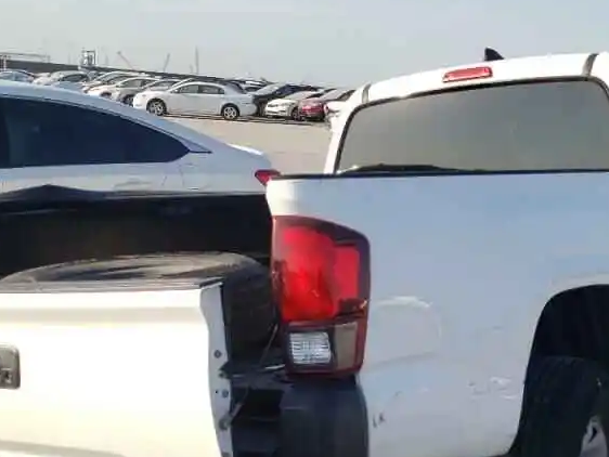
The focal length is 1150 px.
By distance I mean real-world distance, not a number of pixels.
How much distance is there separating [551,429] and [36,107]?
15.5 feet

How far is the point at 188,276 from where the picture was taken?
3414 millimetres

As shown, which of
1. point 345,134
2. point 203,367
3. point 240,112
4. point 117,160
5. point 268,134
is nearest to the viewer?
point 203,367

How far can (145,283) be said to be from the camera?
3059mm

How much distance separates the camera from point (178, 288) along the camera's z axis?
117 inches

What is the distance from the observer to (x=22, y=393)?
130 inches

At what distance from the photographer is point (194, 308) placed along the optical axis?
2942 millimetres

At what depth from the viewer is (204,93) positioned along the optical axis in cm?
5449

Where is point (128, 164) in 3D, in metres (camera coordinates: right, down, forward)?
(-1.14, -0.42, 7.58)

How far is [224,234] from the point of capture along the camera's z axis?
494cm

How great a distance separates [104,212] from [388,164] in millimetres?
1308

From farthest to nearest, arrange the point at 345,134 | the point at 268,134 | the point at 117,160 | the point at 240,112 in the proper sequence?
the point at 240,112, the point at 268,134, the point at 117,160, the point at 345,134

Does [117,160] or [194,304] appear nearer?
[194,304]

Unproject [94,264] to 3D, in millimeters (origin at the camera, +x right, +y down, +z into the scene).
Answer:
(-725, 127, 4045)

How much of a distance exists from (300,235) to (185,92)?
51.4 metres

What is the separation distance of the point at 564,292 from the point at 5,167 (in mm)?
4247

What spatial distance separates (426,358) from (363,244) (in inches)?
15.7

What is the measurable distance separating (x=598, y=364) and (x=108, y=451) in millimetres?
1781

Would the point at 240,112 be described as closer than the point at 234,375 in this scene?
No

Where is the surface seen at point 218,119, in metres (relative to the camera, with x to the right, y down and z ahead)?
(-3.93, -5.00, 53.43)

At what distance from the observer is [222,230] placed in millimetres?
4946

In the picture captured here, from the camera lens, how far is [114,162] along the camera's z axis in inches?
296

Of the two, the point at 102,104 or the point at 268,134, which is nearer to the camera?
the point at 102,104
